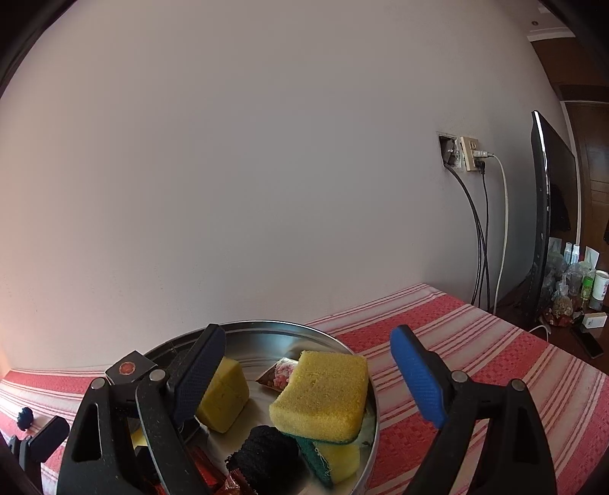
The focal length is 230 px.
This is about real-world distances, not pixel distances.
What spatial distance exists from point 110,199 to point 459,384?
0.406 metres

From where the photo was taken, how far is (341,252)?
37.1cm

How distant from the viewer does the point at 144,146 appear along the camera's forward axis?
9.54 inches

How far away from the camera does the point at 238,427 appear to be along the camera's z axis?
0.609 ft

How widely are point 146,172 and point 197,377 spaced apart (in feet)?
0.991

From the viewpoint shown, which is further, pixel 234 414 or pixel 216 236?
pixel 216 236

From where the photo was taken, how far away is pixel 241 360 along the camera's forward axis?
27.2 centimetres

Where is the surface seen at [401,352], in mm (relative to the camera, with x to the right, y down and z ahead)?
(45, 43, 98)

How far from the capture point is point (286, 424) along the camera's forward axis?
0.380 feet

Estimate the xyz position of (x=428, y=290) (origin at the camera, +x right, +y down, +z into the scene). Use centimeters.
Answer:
(22.9, 5.6, 39.9)

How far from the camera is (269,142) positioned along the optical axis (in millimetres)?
299

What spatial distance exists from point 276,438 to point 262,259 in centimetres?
24.5

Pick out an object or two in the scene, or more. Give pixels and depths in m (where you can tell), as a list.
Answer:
- plain yellow sponge block (323, 392): 0.126 m
- green-backed yellow scouring sponge (335, 452)

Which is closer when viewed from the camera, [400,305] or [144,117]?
[144,117]

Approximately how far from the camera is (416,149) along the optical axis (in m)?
0.373

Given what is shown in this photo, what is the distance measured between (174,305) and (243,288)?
111mm

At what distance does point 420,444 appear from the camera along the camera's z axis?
0.134 meters

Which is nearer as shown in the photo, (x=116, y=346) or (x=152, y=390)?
(x=152, y=390)
